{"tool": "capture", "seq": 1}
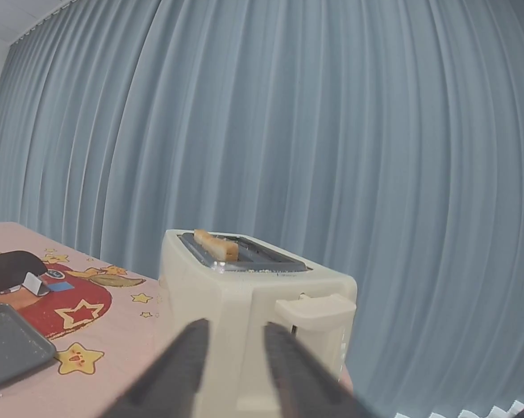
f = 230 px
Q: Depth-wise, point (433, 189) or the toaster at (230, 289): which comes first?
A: The toaster at (230, 289) is closer to the camera.
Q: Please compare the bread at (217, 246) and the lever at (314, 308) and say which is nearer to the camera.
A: I'd say the lever.
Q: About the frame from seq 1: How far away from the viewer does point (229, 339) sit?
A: It's about 11.4 centimeters away.
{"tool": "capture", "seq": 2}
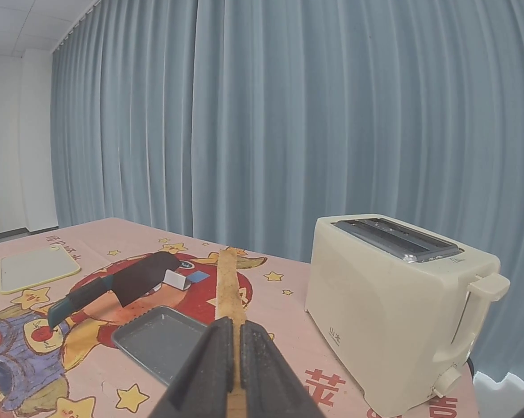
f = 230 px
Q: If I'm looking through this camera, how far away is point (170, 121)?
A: I'd estimate 131.9 centimeters.
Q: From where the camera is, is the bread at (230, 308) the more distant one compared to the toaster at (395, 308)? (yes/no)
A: no
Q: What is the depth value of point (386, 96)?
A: Approximately 82.6 centimeters.
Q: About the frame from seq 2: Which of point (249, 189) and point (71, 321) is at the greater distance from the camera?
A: Farther: point (249, 189)
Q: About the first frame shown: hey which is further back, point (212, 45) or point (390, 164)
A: Probably point (212, 45).
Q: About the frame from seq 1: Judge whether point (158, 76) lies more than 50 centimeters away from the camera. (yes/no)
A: yes
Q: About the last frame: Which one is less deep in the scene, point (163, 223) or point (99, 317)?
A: It looks like point (99, 317) is nearer.
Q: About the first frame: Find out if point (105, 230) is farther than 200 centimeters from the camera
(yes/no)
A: no
